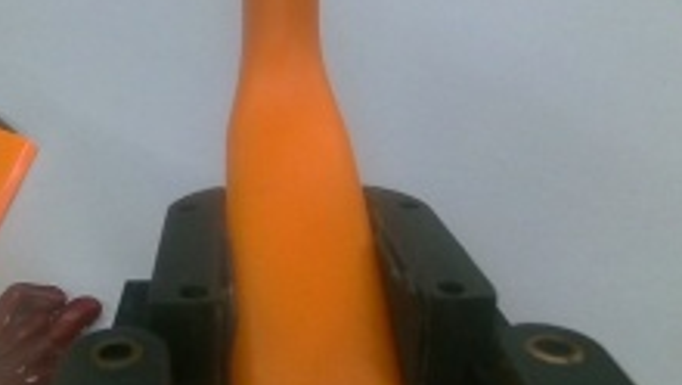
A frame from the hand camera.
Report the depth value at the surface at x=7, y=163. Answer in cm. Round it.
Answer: 19cm
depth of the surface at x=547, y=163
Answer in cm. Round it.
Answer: 23cm
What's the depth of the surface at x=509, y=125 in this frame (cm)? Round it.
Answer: 24cm
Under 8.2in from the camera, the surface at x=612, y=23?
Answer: nope
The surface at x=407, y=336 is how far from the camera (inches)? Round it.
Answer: 3in
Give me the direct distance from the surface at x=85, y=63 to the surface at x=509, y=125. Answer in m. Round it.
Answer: 0.15m
